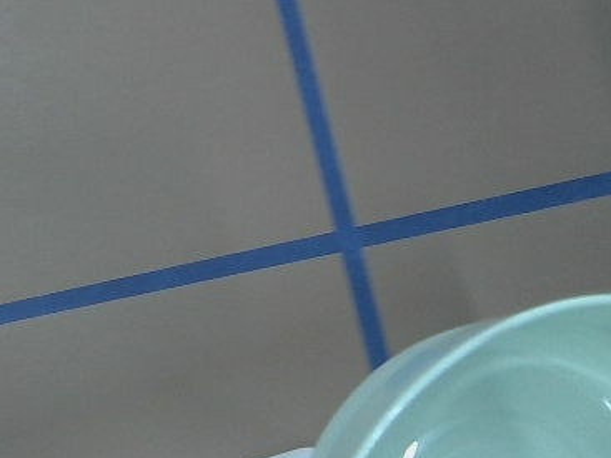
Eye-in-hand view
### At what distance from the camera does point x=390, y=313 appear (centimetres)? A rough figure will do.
36

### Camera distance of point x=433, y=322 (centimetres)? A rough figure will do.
36

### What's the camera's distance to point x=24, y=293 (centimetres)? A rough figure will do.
39

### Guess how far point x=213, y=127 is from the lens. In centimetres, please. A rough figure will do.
37

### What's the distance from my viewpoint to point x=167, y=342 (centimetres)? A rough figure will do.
38

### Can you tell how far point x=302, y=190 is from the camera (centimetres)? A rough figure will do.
37

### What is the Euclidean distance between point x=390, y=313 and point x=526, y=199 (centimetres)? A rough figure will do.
8

